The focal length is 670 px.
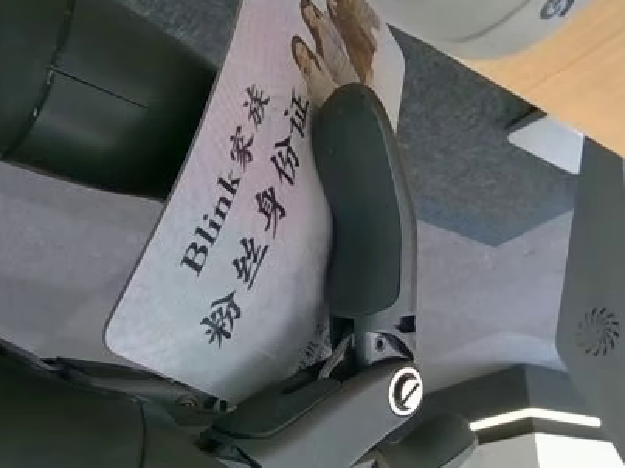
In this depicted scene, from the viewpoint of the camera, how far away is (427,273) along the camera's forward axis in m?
2.221

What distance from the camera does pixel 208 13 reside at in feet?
4.244

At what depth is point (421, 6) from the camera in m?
0.164

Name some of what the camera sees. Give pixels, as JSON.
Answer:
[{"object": "ID card", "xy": [264, 151]}]

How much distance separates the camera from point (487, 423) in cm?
313.1
